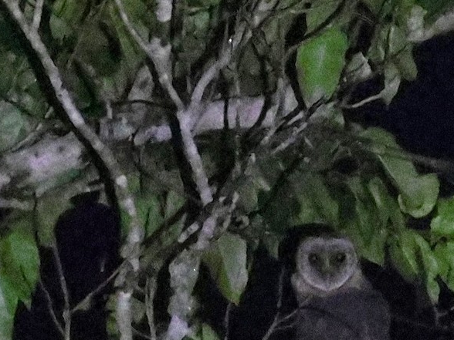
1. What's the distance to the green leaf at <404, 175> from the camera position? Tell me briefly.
Maybe 2.0 m.
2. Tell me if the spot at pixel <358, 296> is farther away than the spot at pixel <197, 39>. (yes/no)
yes
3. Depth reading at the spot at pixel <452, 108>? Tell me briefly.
Depth: 2.3 m.
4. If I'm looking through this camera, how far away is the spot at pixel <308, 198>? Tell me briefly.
Close to 2.2 m.
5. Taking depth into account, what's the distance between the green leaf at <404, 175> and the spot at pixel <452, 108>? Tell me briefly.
0.3 m
